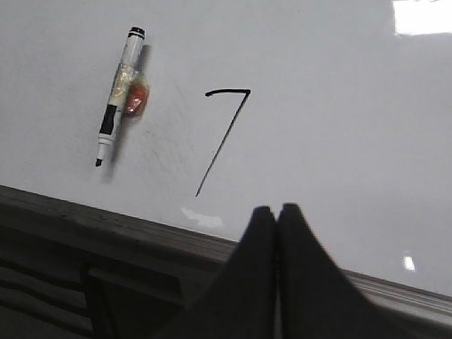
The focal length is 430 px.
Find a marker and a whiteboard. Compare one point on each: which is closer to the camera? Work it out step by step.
Marker: at (125, 75), depth ≈ 41.3 cm
Whiteboard: at (411, 144), depth ≈ 31.5 cm
Depths: 31.5 < 41.3
Answer: whiteboard
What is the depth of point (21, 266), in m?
0.58
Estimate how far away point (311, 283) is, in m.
0.08
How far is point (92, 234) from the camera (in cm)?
41.2
